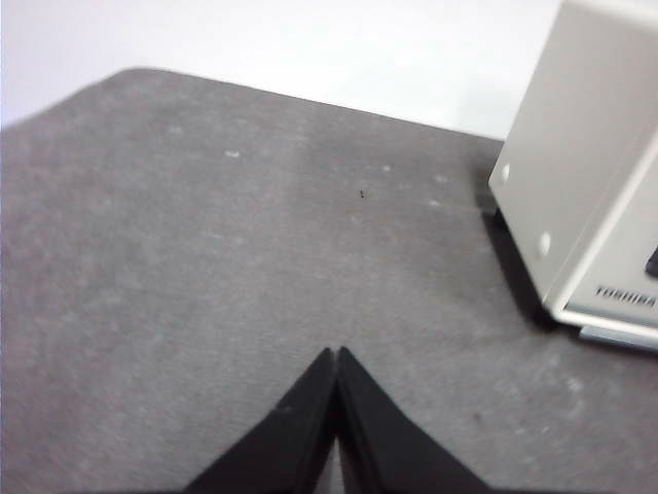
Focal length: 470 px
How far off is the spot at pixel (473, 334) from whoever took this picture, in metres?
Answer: 0.328 m
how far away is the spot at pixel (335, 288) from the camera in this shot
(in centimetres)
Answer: 34.1 cm
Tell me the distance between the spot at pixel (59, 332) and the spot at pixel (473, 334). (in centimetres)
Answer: 25.9 cm
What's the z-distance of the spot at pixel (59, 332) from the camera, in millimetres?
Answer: 260 mm
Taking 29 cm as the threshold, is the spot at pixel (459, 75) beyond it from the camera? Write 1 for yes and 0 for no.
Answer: 1
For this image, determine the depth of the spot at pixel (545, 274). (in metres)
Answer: 0.329 m
